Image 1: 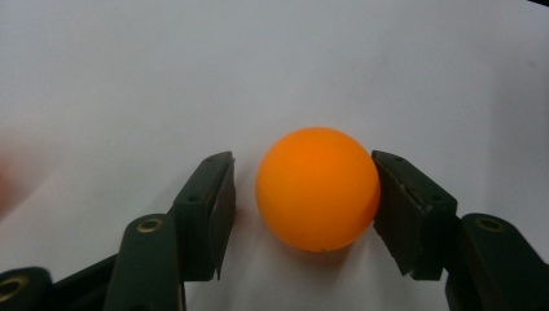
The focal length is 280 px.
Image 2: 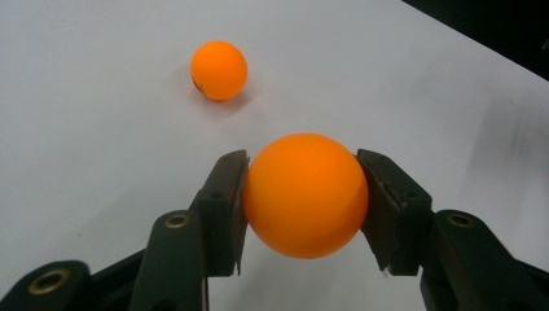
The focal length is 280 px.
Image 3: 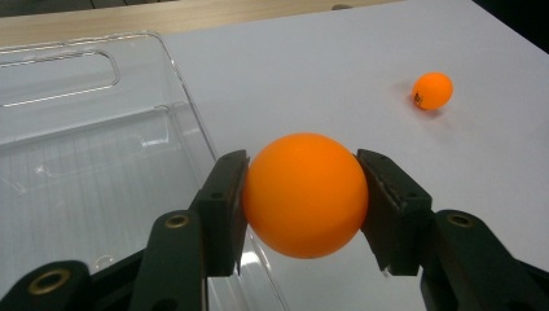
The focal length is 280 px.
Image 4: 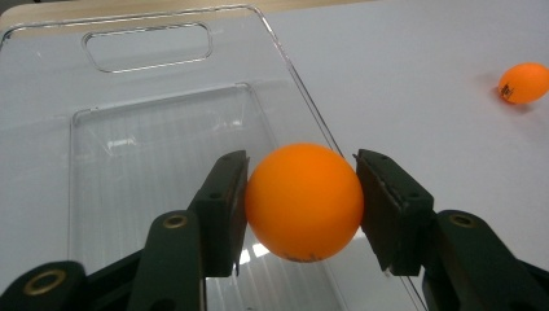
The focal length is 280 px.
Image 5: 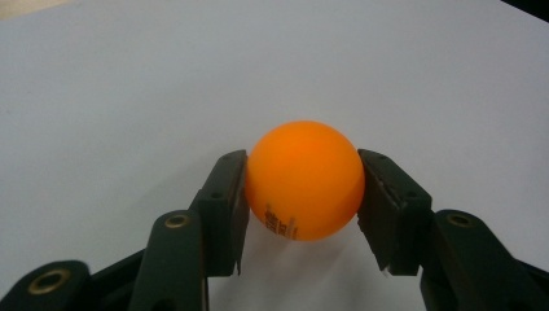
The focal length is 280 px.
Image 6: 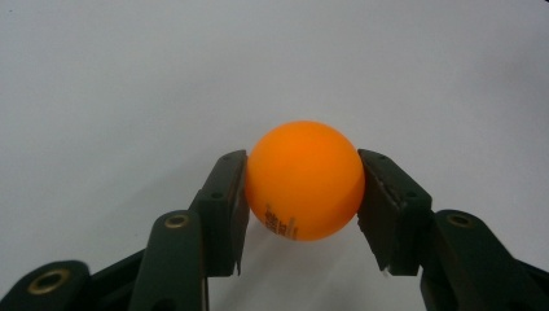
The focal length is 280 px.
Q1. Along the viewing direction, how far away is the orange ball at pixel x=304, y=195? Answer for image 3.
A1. 2.6 inches

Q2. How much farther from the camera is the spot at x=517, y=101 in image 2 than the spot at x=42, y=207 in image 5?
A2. 6.9 inches

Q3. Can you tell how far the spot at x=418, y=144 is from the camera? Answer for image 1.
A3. 5.3 inches

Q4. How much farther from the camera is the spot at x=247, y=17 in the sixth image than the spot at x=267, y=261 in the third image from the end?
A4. 1.2 inches

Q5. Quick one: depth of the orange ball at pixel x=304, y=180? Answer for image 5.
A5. 2.7 inches

